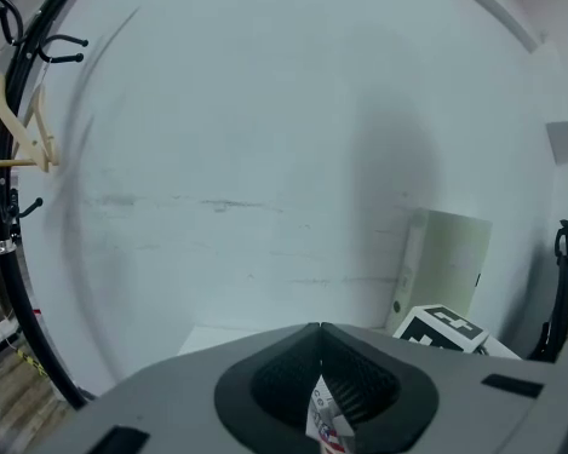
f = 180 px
(1) In this picture, how far from the camera is the surface at (346, 199)?
Solution: 13.7 inches.
(2) Can you tell if the surface at (262, 236) is more than 6 inches away from the camera?
Solution: Yes.
(3) Given the surface at (248, 166) and the surface at (170, 317), return the one farther from the camera.
Solution: The surface at (170, 317).
(4) distance from camera to the surface at (407, 291)?
Solution: 13.0 inches.
